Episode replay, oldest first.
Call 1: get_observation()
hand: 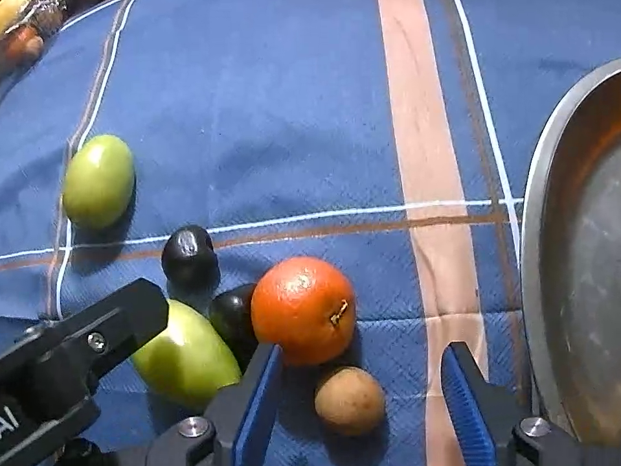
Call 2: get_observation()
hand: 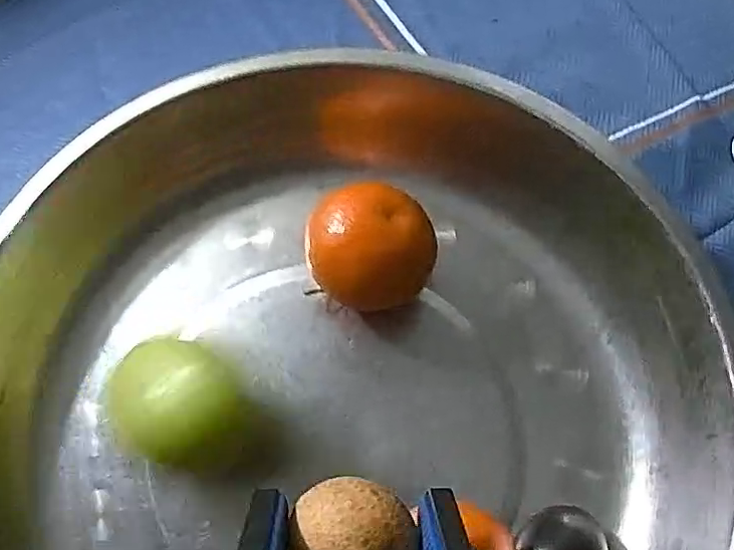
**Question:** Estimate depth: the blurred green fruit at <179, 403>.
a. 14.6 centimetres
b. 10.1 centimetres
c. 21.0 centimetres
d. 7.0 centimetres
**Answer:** a. 14.6 centimetres

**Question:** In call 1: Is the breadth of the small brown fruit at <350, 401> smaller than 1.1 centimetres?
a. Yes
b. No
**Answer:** b. No

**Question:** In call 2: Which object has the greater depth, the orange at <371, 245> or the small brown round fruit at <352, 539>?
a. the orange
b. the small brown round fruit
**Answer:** a. the orange

